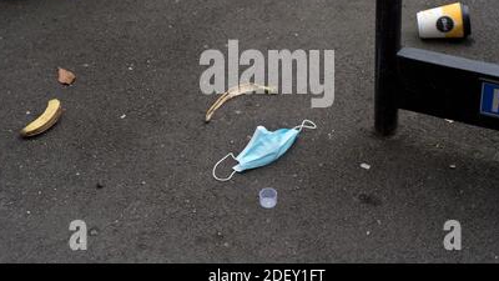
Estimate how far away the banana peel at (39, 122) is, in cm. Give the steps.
Edge pixels: (59, 100), (24, 137)
Actual span ≈ 23.2 cm
Span in pixels = √((59 - 24)² + (137 - 100)²) = 51 px
Focal length ≈ 810 px
Distance = focal length · actual span / span in pixels = 810 · 23.2 / 51 = 368.5 cm
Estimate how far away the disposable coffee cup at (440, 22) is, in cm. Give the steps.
Edge pixels: (416, 20), (470, 20)
Actual span ≈ 27.6 cm
Span in pixels = 470 - 416 = 54 px
Distance = focal length · actual span / span in pixels = 810 · 27.6 / 54 = 414.0 cm
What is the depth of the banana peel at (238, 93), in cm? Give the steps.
Edge pixels: (204, 119), (275, 89)
Actual span ≈ 36.1 cm
Span in pixels = √((275 - 204)² + (119 - 89)²) = 77 px
Distance = focal length · actual span / span in pixels = 810 · 36.1 / 77 = 379.8 cm
